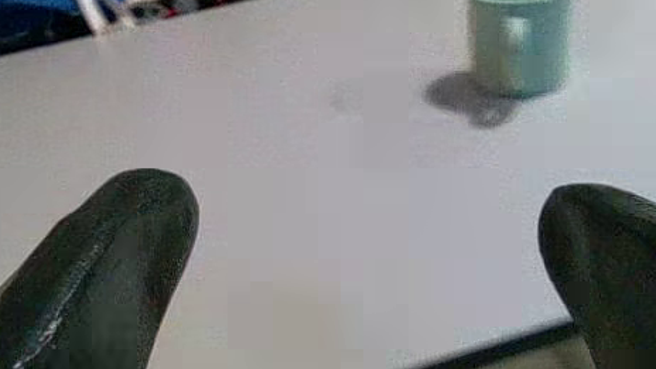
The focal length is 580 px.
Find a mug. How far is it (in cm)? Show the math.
Location: (520, 12)
Edge pixels: (474, 34), (567, 34)
Apparent span = 567 − 474 = 93 px
True span ≈ 6.7 cm
Distance = focal length × true span ÷ apparent span = 580 × 6.7 ÷ 93 = 41.8 cm
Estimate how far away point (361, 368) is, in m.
0.25
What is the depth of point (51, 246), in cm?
7.0
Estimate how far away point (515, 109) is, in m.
0.42
